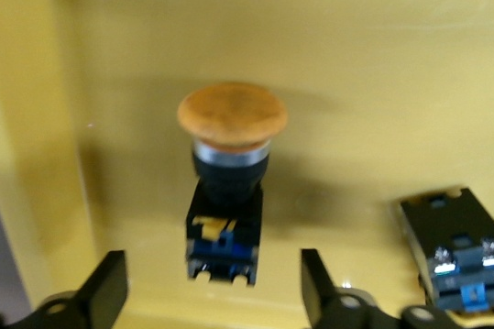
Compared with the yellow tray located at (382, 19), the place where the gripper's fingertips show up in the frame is lower.
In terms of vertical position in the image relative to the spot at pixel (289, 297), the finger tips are further up.
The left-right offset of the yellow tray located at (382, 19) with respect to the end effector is 6 cm to the right.
